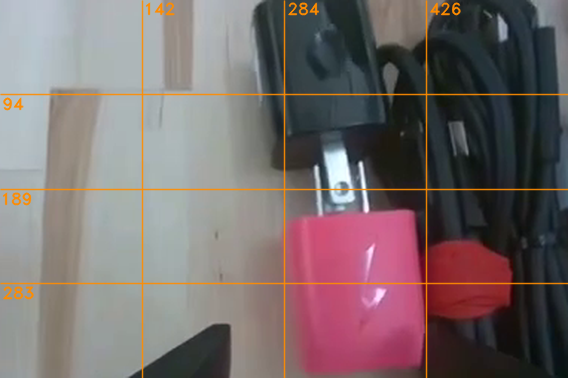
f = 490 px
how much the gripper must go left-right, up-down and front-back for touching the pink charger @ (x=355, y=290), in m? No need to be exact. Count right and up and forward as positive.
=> +0.01, +0.01, +0.01
